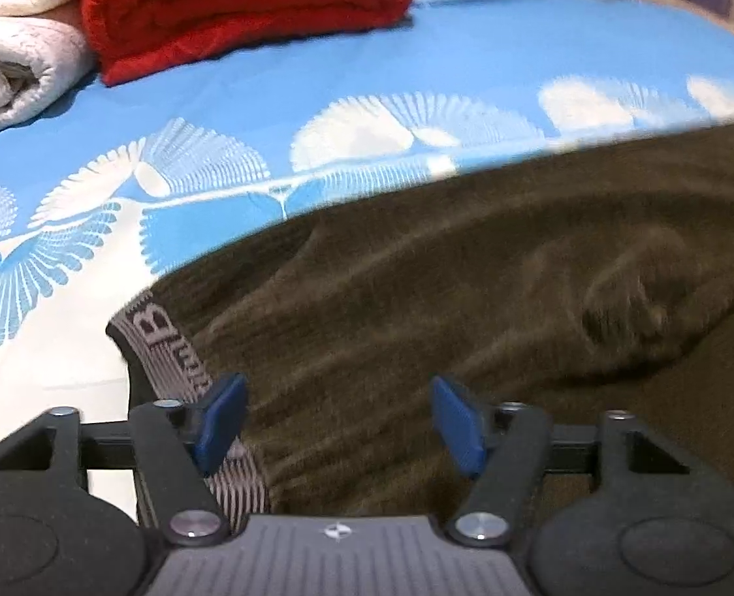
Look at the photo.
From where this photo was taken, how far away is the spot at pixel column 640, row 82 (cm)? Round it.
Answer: 61 centimeters
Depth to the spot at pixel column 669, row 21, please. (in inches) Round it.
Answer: 34 inches
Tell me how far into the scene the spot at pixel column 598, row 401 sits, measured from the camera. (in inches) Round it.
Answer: 10 inches
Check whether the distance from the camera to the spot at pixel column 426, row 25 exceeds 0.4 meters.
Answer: yep
